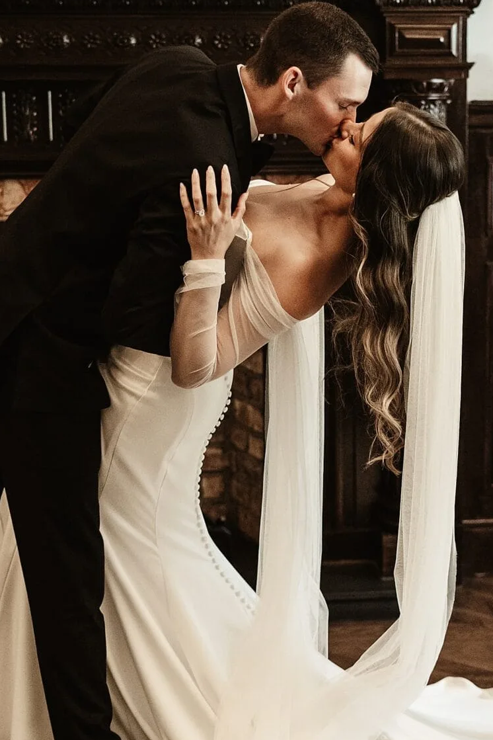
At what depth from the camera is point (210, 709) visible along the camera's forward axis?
10.4 ft

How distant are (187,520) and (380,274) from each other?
0.72m

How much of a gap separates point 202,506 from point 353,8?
1.81 metres

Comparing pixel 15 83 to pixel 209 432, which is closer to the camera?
pixel 209 432

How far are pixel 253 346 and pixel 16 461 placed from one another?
0.54m

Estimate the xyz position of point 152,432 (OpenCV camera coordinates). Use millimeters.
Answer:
(-196, 133, 3136)

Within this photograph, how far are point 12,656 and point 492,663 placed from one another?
57.7 inches

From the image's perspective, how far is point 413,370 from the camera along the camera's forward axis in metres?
2.90

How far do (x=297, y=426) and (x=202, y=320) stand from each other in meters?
0.38

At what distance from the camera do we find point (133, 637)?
3.16 metres

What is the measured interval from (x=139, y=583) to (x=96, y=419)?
0.37 metres

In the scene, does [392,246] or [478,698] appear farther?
[478,698]

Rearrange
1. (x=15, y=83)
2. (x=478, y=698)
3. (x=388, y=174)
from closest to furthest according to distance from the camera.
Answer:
1. (x=388, y=174)
2. (x=478, y=698)
3. (x=15, y=83)

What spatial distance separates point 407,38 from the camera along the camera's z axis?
426cm

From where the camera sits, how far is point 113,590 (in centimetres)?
316

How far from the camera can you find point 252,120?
3.02 meters

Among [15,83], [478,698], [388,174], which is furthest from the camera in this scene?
[15,83]

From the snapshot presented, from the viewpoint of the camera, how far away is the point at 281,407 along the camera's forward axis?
317 cm

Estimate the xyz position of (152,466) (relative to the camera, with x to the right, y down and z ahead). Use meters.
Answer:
(-0.20, 0.21, 3.15)

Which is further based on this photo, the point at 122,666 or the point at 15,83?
the point at 15,83

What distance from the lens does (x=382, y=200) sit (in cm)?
287

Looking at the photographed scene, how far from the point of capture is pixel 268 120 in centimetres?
303

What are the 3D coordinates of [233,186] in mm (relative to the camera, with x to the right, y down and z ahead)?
(-25, -370, 2989)
